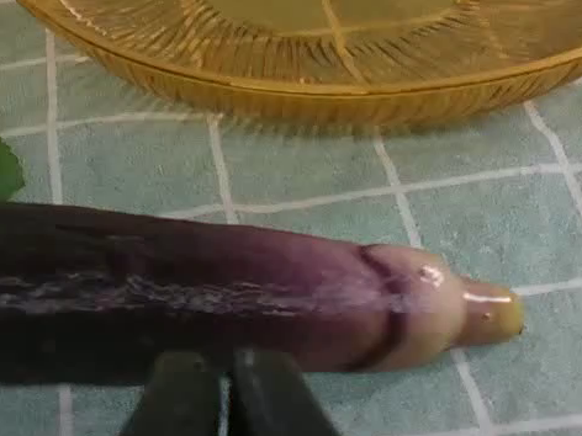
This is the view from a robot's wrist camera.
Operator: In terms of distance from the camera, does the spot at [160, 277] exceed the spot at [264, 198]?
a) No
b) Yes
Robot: a
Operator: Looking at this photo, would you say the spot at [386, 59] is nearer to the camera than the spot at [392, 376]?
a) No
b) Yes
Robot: a
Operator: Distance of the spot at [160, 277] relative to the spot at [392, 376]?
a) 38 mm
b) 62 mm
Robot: b
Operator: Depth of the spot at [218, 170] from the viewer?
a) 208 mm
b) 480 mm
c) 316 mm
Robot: c
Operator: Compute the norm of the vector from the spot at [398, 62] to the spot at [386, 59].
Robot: 4 mm
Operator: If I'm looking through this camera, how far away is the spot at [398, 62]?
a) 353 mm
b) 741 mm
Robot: a
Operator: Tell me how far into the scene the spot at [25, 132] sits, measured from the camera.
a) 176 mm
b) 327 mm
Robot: b
